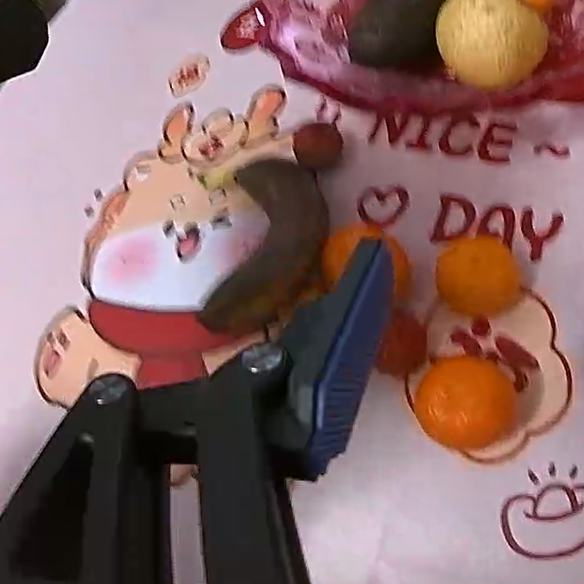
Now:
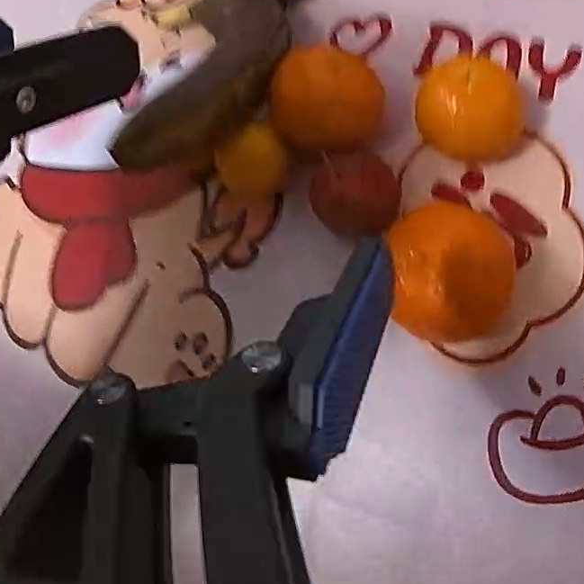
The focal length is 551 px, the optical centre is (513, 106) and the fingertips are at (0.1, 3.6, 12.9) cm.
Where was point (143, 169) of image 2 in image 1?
[226, 331]
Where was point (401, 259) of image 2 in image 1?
[429, 392]
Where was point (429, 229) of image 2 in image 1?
[449, 366]
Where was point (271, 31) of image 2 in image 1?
[314, 213]
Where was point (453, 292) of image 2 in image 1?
[468, 412]
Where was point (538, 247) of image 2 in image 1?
[532, 376]
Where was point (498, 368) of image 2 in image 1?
[505, 466]
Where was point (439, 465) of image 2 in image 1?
[458, 532]
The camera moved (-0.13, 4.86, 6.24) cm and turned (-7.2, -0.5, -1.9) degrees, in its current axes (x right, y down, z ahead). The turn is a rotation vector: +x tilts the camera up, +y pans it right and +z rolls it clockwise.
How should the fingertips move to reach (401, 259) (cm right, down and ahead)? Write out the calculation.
Same point in image 1: (429, 392)
Lens distortion: too large to triangulate
Depth by eye ≈ 15.9 cm
Right of the camera ≈ -3.4 cm
Down from the camera ≈ 4.6 cm
Offset = (right, down, depth) - fingertips = (-3.4, 4.6, 15.9) - (0.1, 3.6, 12.9) = (-3.5, 1.0, 3.0) cm
Is that point where the fingertips would close? no
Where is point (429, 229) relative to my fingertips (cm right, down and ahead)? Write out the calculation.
Same point in image 1: (449, 366)
Lens distortion: too large to triangulate
Depth by eye ≈ 16.2 cm
Right of the camera = (x - centre x) * depth / focal length = (429 - 513) * 16.2 / 551 = -2.5 cm
Down from the camera = (y - centre y) * depth / focal length = (229 - 106) * 16.2 / 551 = 3.6 cm
Offset = (right, down, depth) - fingertips = (-2.5, 3.6, 16.2) - (0.1, 3.6, 12.9) = (-2.6, 0.0, 3.3) cm
Is that point where the fingertips would close? no
